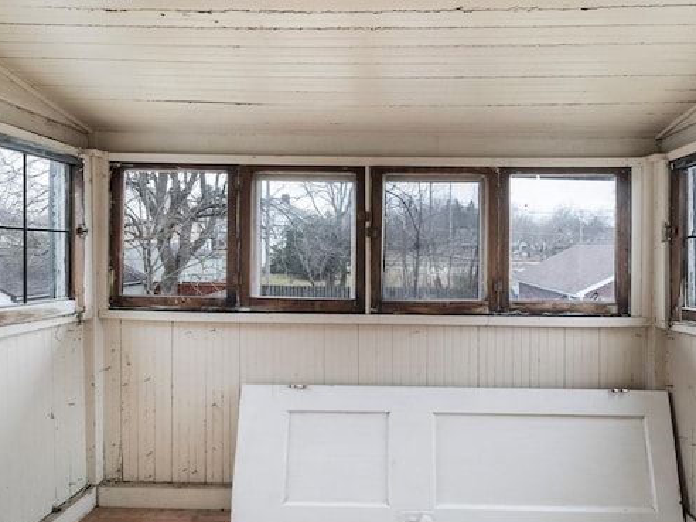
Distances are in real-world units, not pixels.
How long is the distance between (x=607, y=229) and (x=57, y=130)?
2.60 m

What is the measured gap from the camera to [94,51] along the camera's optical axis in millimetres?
1754

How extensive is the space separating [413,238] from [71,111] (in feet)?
5.46

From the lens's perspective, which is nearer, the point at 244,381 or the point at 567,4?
the point at 567,4

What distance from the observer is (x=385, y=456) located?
210 cm

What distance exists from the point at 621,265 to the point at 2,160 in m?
2.71

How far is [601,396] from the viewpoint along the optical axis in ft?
6.80

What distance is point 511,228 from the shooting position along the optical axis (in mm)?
2203

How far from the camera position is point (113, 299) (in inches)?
93.5

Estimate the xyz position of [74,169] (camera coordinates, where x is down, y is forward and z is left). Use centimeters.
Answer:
(-43, 228, 127)

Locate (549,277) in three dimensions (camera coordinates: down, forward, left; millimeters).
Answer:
(82, 2193, -980)

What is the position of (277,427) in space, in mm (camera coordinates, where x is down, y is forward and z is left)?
(770, 2187, 317)

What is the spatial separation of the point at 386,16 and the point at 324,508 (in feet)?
6.48

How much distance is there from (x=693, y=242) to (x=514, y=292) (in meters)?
0.80

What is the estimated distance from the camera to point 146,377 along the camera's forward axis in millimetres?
2375

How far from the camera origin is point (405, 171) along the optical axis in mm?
2226

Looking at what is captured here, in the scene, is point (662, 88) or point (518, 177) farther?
point (518, 177)

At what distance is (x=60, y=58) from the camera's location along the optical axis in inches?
71.1

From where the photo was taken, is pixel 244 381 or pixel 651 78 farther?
pixel 244 381

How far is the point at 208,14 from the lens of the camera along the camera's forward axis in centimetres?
153

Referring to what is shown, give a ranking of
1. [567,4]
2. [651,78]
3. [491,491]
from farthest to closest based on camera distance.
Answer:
[491,491] → [651,78] → [567,4]

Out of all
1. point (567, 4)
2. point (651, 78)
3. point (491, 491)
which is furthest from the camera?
point (491, 491)

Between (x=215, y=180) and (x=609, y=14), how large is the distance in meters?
1.78
